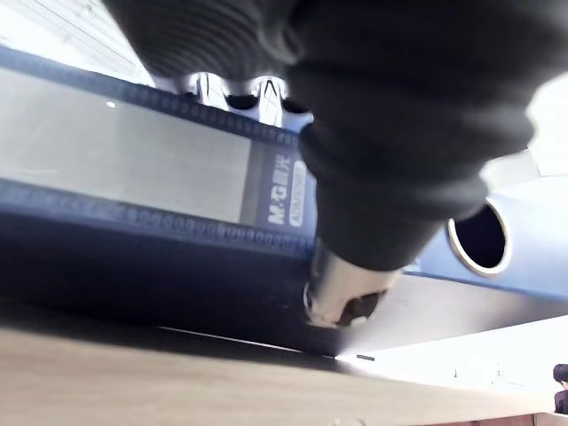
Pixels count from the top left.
Query: How far does the camera sit from the spot at (464, 296)?
Result: 5.4 inches
Query: I'm wondering how far the spot at (538, 303) is from the spot at (464, 296).
Result: 1.7 inches
Query: the spot at (349, 80) or the spot at (538, 303) nearer to camera
Result: the spot at (349, 80)
